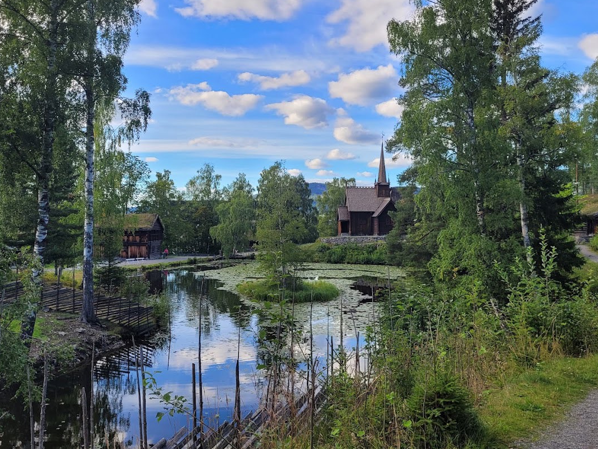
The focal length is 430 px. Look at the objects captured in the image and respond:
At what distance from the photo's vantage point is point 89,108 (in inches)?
522

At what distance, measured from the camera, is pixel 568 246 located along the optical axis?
46.8 feet

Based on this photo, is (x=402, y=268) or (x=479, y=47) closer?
(x=479, y=47)

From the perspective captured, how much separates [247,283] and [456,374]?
2115 centimetres

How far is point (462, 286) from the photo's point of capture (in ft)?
34.2

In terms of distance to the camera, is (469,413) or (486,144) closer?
(469,413)

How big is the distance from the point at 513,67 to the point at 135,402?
14098 millimetres

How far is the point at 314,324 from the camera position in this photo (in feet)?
49.2

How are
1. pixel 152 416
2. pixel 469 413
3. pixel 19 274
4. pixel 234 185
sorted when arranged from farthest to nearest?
pixel 234 185, pixel 152 416, pixel 19 274, pixel 469 413

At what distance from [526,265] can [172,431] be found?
1011 cm

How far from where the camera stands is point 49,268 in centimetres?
3136

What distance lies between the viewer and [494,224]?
12.8m

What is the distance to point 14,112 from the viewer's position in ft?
32.2

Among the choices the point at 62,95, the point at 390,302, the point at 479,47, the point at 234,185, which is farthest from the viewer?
the point at 234,185

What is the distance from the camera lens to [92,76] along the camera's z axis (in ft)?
39.6

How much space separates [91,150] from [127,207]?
16.1m

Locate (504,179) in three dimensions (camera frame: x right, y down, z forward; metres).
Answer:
(5.72, -1.24, 12.18)

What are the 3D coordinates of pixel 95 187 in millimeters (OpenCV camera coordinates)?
(-10833, -1971, 22173)

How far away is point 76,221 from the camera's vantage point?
74.8 ft

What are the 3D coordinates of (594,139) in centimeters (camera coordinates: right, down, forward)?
(2219, -639, 3315)

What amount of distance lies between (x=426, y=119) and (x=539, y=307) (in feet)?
20.9

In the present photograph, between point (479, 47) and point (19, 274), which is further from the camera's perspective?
point (479, 47)

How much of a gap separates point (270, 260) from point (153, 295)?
25.3ft
